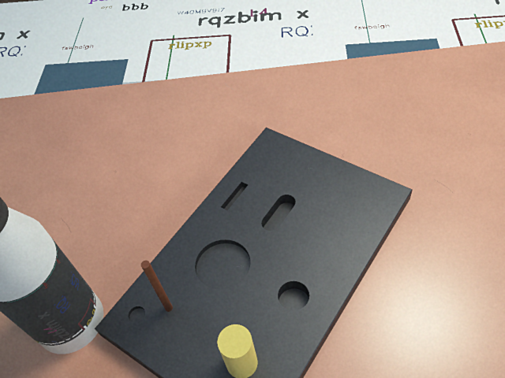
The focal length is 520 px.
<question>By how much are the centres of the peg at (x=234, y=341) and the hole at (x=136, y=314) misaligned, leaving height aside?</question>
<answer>Approx. 7 cm.</answer>
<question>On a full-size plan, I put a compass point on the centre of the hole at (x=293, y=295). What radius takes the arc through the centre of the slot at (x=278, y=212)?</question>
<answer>Approx. 6 cm.</answer>
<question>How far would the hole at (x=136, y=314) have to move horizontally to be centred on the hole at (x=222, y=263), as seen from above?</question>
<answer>Approx. 6 cm.</answer>
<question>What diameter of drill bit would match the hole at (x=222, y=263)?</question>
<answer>Approx. 4 cm.</answer>
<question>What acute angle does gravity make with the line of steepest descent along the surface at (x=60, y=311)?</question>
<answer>Approx. 0 degrees.</answer>
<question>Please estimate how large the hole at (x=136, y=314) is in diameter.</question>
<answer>Approx. 1 cm.</answer>
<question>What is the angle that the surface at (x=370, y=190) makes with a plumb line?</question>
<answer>Approx. 90 degrees.</answer>
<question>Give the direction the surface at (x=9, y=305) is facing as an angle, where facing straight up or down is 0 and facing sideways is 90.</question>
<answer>Approx. 90 degrees.</answer>
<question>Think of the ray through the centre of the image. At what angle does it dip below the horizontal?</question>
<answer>Approx. 53 degrees.</answer>
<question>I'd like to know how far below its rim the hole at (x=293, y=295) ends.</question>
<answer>Approx. 1 cm.</answer>
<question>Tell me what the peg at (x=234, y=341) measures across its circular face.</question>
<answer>Approx. 2 cm.</answer>
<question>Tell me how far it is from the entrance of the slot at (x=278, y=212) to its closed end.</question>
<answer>Approx. 1 cm.</answer>
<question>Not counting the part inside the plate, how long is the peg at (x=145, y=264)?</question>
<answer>Approx. 6 cm.</answer>
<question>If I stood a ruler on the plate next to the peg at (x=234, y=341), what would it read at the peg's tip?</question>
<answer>Approx. 3 cm.</answer>
